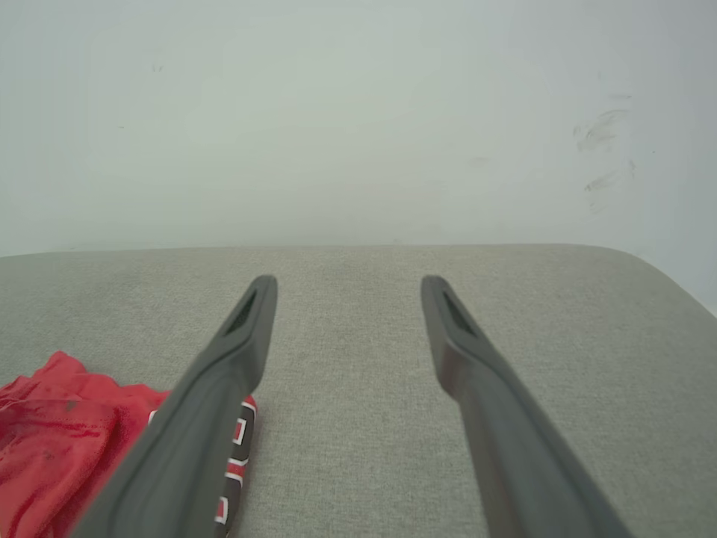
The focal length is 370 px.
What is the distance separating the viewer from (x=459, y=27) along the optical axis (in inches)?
21.32

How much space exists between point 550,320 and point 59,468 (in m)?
0.41

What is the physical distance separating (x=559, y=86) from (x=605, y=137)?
0.387 feet

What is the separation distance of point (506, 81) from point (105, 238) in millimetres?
860

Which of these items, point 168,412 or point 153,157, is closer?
point 168,412

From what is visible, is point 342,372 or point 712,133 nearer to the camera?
point 342,372

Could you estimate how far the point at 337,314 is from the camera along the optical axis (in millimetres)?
381

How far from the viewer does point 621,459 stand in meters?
0.25

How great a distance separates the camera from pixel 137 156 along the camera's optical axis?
683mm

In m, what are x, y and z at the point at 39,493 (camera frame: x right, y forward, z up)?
(-0.185, 0.196, -0.131)

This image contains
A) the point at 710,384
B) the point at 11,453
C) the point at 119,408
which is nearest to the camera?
the point at 11,453

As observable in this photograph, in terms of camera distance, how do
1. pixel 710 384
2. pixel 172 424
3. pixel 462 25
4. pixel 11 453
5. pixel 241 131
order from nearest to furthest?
pixel 172 424 → pixel 11 453 → pixel 710 384 → pixel 462 25 → pixel 241 131

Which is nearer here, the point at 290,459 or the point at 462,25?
the point at 290,459

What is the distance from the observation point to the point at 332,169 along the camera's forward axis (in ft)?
2.18

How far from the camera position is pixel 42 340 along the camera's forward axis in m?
0.37

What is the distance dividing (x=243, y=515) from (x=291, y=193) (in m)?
0.56

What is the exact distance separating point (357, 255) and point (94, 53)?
58.9 centimetres

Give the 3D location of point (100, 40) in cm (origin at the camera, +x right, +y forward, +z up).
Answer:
(-44.1, 58.5, 39.1)

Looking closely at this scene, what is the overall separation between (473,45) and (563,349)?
467 millimetres

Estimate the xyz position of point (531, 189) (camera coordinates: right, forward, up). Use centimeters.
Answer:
(30.6, 65.4, 14.2)

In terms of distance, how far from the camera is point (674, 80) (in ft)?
1.79

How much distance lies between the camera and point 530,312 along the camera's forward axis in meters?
0.38

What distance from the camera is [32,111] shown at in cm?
65.7
